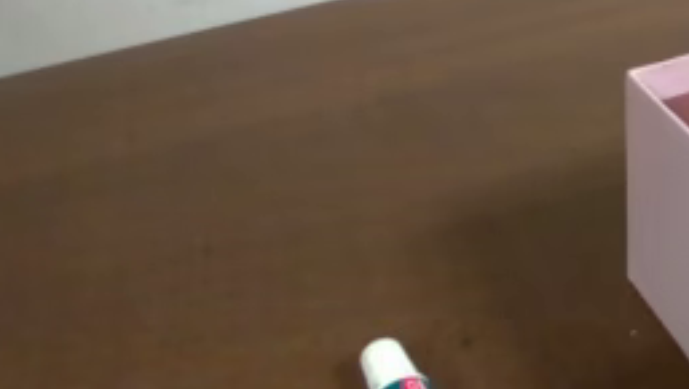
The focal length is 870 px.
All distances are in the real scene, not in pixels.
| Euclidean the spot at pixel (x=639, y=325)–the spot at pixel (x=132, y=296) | 21.0 centimeters. |
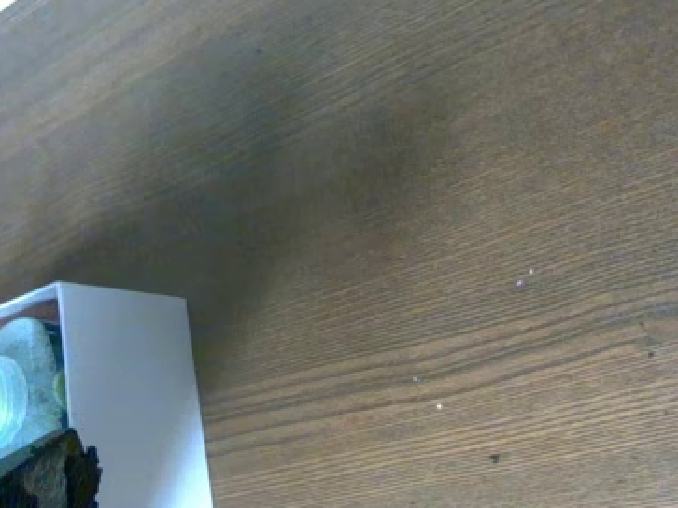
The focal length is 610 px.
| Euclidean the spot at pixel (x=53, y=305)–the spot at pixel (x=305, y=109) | 18.2 centimeters. |
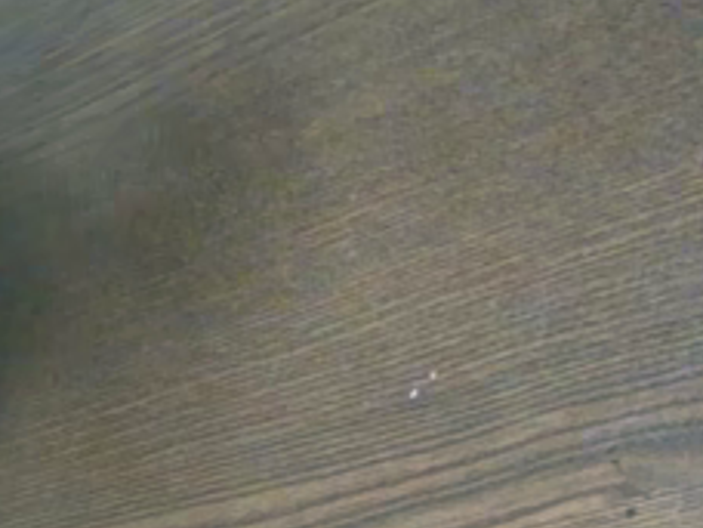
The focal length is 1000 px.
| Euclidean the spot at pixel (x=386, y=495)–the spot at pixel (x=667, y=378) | 8.4 centimeters. |
